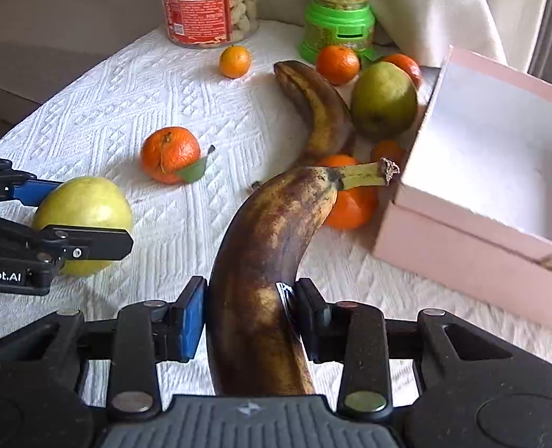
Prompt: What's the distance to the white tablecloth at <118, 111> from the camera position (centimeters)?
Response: Around 35.1 cm

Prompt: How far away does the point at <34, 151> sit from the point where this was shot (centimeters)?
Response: Around 31.7 cm

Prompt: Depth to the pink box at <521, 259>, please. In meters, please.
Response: Around 0.188 m

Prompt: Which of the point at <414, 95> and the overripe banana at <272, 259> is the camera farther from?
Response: The point at <414, 95>

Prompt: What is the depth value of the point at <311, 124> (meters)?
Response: Around 0.297 m

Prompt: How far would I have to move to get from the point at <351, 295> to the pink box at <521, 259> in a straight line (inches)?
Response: Around 4.1 in

